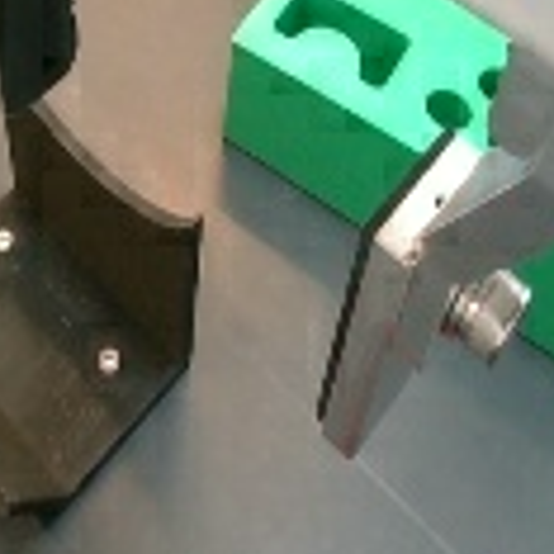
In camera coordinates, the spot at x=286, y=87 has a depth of 379 mm.
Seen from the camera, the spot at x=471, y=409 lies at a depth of 355 mm.
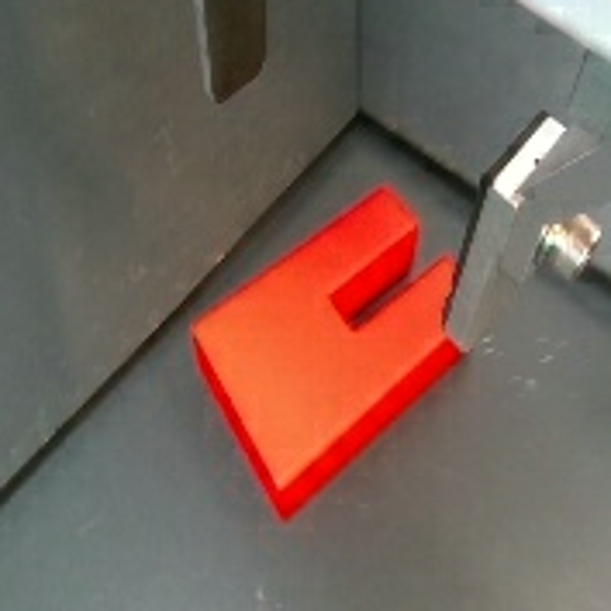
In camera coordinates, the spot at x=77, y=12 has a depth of 209 mm.
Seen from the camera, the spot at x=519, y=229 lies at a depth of 105 mm.
